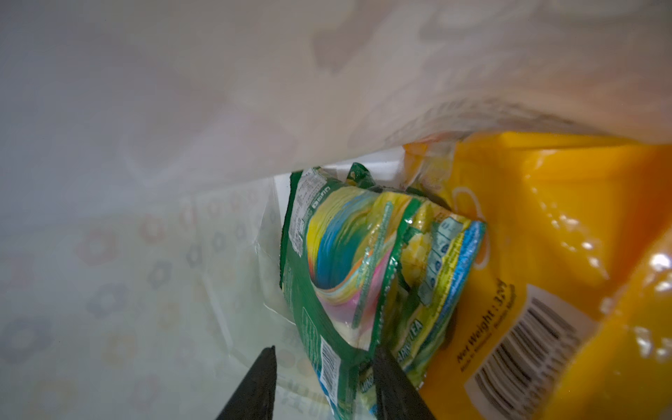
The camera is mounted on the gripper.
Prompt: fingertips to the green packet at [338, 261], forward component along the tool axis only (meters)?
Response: 0.037

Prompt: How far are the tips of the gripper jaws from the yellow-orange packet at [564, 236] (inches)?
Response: 3.6

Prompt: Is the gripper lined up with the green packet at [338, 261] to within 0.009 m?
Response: Nope

